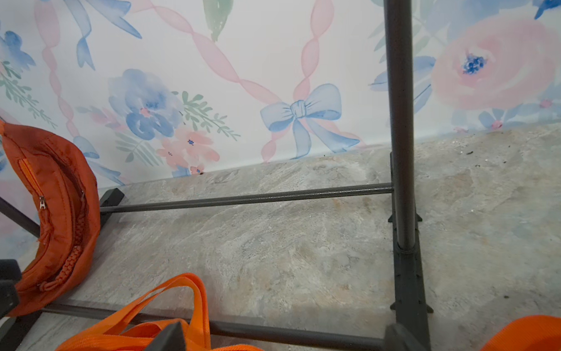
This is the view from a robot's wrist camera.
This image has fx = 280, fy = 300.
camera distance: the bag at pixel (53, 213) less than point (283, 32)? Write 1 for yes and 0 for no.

0

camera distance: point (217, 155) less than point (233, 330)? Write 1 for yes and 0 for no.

0

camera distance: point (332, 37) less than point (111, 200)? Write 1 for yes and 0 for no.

1

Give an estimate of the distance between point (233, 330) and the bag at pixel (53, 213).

37.5 centimetres

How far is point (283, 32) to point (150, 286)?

39.8 centimetres

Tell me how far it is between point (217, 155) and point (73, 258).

29.3 centimetres

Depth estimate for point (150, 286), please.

41.6 centimetres

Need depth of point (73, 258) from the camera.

47.0 centimetres

